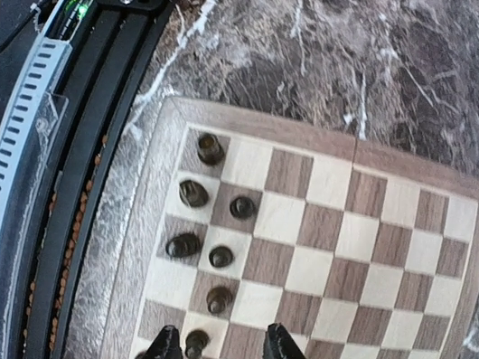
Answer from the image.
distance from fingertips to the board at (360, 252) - 14.1 centimeters
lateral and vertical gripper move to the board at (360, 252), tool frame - 9.5 centimeters right, then 4.2 centimeters down
